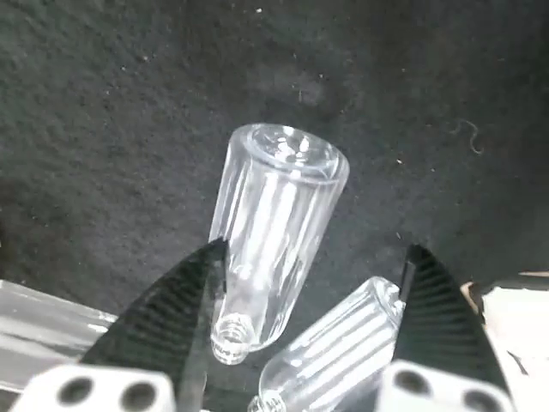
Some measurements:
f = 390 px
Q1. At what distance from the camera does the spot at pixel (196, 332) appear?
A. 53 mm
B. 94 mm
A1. B.

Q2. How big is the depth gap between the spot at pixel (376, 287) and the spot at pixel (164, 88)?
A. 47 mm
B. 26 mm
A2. A.

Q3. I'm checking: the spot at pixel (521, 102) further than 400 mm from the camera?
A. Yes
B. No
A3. B.

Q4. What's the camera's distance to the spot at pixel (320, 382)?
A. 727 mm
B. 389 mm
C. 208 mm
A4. C.

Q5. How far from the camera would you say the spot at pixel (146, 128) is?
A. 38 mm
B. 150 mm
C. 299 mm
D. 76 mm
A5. B.

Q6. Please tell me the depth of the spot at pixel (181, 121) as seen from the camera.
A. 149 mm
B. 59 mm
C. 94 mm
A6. A.

